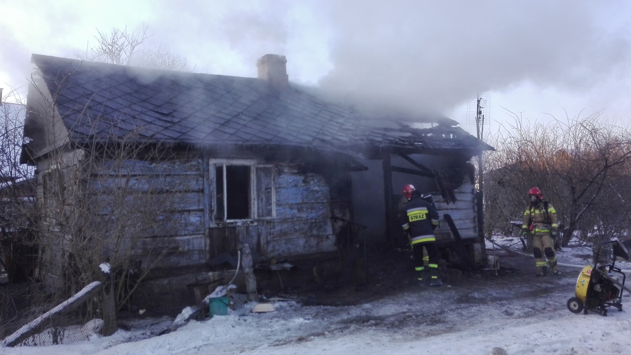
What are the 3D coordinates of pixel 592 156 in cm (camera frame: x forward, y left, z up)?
(1548, -853, 66)

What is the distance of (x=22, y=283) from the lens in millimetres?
9887

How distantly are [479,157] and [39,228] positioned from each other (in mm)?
10941

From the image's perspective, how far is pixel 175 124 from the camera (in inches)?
351

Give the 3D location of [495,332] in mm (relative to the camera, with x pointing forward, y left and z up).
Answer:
(6177, -2200, -1897)

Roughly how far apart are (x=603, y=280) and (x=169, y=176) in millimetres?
6780

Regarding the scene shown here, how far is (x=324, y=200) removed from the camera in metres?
10.1

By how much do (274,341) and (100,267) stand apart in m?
2.53

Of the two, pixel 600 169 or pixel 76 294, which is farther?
pixel 600 169

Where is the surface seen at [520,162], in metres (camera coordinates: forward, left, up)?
(16.29, -6.64, 0.50)

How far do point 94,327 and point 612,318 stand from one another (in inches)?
270

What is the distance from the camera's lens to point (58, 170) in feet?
23.0

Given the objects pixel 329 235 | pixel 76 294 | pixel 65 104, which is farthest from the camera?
pixel 329 235

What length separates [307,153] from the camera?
9.82 m

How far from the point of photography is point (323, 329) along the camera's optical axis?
22.6 feet

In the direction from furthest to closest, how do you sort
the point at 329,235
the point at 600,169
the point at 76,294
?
the point at 600,169 > the point at 329,235 > the point at 76,294

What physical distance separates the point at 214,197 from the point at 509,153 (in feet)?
42.0

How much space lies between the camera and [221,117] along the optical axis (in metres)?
9.78

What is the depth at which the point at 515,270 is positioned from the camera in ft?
37.6

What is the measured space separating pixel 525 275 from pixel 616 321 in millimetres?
4310

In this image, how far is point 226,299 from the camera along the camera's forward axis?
765 cm

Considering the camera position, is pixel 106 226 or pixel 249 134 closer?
pixel 106 226

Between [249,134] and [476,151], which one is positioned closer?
[249,134]
